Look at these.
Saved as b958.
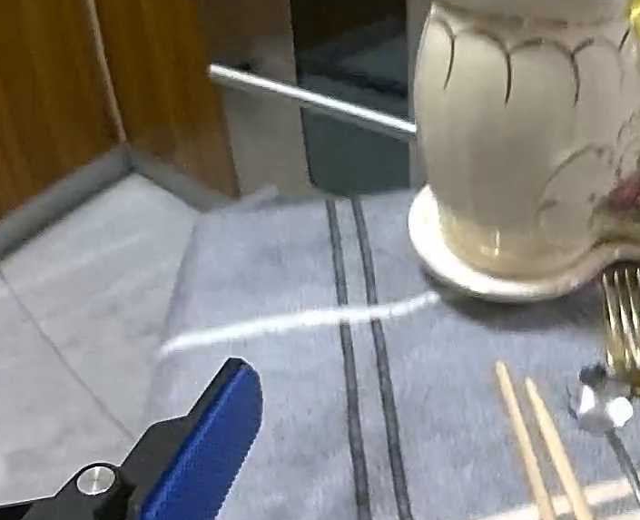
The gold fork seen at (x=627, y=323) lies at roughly 22.4 cm from the camera.
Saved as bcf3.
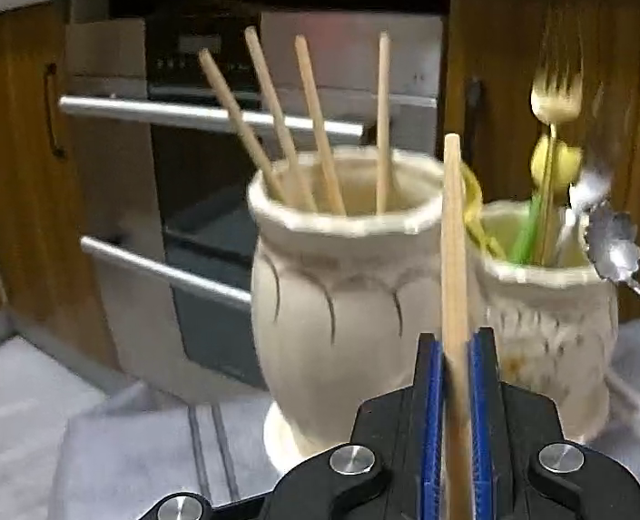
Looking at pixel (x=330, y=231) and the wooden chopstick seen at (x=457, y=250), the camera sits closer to the wooden chopstick seen at (x=457, y=250).
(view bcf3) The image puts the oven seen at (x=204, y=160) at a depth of 65.6 cm.
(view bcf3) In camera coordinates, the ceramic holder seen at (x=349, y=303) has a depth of 19.3 cm.
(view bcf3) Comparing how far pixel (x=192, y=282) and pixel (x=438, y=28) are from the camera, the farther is pixel (x=192, y=282).
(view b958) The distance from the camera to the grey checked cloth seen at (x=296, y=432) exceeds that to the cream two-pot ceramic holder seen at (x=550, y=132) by 3.9 cm.
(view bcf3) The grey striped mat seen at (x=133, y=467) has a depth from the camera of 27.9 cm.
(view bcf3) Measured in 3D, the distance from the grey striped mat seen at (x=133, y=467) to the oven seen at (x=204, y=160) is 44.1 cm.
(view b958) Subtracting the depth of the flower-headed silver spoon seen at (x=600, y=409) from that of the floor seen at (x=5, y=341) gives 79.6 cm.
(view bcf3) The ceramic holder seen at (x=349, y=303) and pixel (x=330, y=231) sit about 2.7 cm from each other.
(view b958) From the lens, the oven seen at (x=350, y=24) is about 62.7 cm away.
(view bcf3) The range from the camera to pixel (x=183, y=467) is 27.8 cm.
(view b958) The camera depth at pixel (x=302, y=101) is 69.5 cm.
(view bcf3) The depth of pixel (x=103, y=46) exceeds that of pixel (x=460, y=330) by 56.0 cm.
